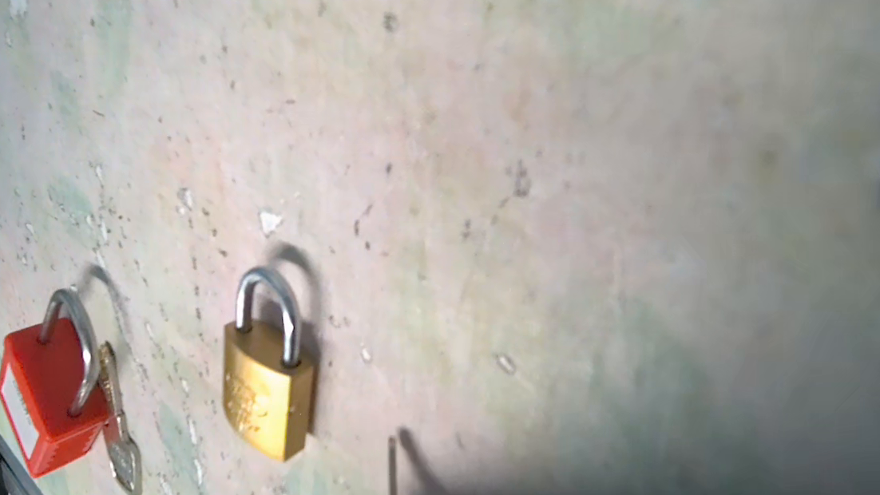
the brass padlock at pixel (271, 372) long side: 4 centimeters
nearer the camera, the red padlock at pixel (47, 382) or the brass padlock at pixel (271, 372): the brass padlock
